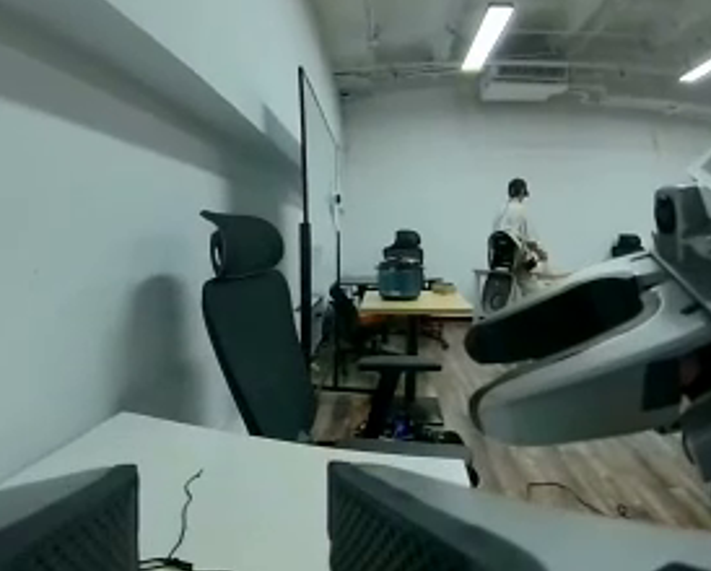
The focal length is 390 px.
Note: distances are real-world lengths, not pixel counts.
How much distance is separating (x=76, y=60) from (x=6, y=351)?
560mm

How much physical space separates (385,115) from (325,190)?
11.327ft

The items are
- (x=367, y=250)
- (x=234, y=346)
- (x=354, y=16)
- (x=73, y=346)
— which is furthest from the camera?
(x=367, y=250)

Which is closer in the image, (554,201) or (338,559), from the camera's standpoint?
(338,559)

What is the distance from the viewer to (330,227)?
2.047 metres

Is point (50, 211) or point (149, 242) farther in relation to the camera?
point (149, 242)

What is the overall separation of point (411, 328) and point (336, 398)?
748 mm

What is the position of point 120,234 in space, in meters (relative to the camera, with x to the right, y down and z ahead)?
(-0.494, -0.110, 0.728)

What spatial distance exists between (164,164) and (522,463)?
207.9 centimetres

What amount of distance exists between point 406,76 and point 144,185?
446.5 centimetres

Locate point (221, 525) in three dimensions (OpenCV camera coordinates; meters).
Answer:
(-0.137, 0.279, 0.392)

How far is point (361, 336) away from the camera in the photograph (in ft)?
11.005

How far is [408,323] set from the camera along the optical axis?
2.459 m

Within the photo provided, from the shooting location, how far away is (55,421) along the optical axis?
1.744ft

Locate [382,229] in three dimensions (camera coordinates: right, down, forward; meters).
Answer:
(0.335, -0.662, 4.777)

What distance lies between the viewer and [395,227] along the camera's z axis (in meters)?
4.778

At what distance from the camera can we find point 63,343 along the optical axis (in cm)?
55.8

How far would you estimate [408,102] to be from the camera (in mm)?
4801

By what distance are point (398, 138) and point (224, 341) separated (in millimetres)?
4565

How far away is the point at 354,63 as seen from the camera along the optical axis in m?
4.093

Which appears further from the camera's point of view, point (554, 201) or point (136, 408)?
point (554, 201)

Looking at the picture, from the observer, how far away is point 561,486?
1.723 m

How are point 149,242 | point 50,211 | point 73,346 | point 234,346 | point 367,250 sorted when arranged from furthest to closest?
1. point 367,250
2. point 149,242
3. point 234,346
4. point 73,346
5. point 50,211
